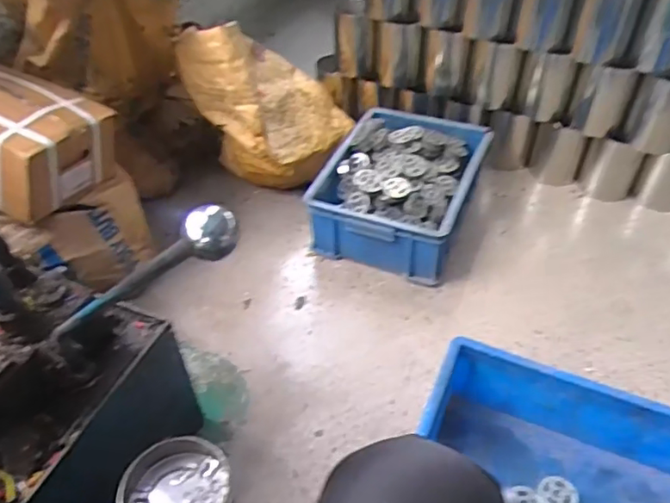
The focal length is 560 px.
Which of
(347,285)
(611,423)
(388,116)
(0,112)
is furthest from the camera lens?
(388,116)

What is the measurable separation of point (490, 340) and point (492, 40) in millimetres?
708

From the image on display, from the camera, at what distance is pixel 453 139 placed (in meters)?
1.313

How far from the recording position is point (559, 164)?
4.620ft

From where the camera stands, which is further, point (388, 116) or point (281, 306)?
point (388, 116)

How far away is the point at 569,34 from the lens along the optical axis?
3.976ft

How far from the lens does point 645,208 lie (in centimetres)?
136.9

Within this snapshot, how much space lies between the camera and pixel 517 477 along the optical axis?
0.873 meters

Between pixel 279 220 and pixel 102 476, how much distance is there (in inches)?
29.55

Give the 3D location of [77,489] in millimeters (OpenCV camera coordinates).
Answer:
(-307, 284, 674)

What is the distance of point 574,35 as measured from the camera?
3.968 feet

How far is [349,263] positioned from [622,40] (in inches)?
28.96

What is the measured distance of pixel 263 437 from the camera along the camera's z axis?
94.9 cm

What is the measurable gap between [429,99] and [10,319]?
3.772 ft

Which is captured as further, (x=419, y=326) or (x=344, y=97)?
(x=344, y=97)

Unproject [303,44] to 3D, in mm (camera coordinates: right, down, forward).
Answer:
(-107, -706, 1926)

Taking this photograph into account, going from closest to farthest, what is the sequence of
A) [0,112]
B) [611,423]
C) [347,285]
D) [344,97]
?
1. [611,423]
2. [0,112]
3. [347,285]
4. [344,97]

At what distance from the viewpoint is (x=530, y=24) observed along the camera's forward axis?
49.14 inches

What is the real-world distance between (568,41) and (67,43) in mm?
1029

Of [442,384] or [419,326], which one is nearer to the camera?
[442,384]

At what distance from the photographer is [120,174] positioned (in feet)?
3.856

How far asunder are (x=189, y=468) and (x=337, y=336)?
43.7 centimetres

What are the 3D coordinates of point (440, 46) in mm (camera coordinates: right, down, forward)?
(258, -503, 1382)
